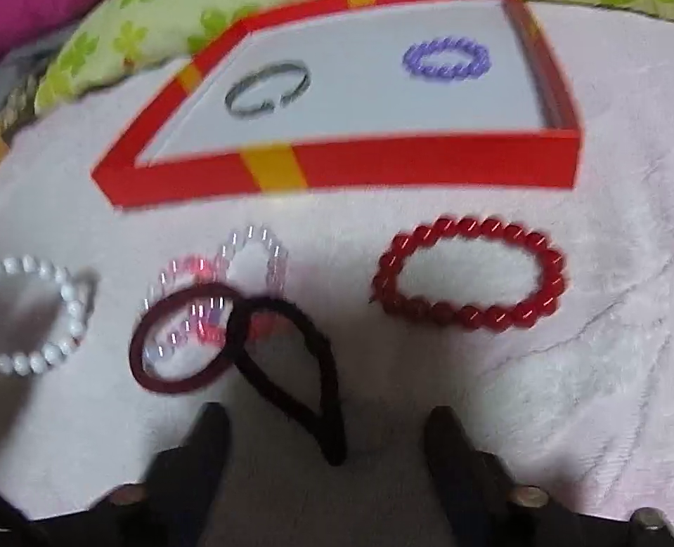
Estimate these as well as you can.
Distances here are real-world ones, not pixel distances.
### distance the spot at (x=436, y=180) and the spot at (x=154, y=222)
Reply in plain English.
Roughly 6.2 inches.

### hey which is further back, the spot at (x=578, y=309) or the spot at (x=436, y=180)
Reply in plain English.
The spot at (x=436, y=180) is more distant.

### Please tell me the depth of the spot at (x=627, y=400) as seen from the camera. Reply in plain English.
Somewhere near 4.4 inches.

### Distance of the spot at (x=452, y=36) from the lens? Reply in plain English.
I'd say 11.2 inches.

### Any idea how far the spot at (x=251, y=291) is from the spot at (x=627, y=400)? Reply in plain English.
About 5.9 inches apart.

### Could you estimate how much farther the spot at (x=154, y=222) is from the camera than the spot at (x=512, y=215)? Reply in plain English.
Around 2.5 inches, I think.

